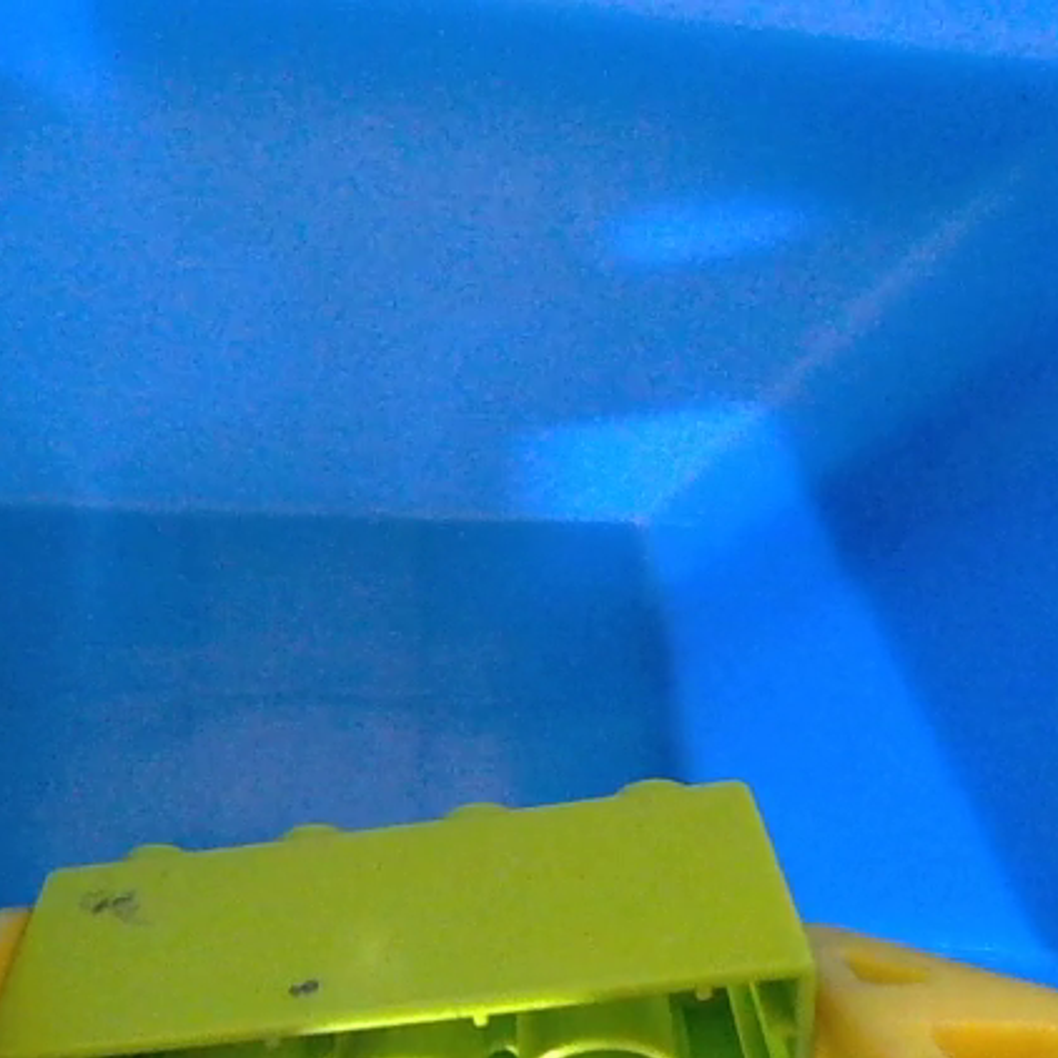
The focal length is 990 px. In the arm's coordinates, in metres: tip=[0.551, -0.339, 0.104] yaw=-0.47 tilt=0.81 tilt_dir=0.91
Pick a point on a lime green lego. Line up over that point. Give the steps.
Lime green lego: pixel (414, 966)
Going straight down, the gripper lands at: (407, 977)
Offset right in the picture ~ -0.004 m
Offset up in the picture ~ 0.001 m
Picture right, in the arm's axes = (cos(yaw), sin(yaw)) = (cos(-0.47), sin(-0.47)) = (0.892, -0.453)
Picture up, in the arm's axes = (-sin(yaw), cos(yaw)) = (0.453, 0.892)
Move = offset right * picture right + offset up * picture up = -0.004 * (0.892, -0.453) + 0.001 * (0.453, 0.892) = (-0.003, 0.003) m
Target = tip + move = (0.551, -0.339) + (-0.003, 0.003) = (0.548, -0.336) m
Length of the move = sqrt((-0.003)**2 + 0.003**2) = 0.004 m
Lined up already (within 0.02 m)? 0.004 < 0.02, so yes
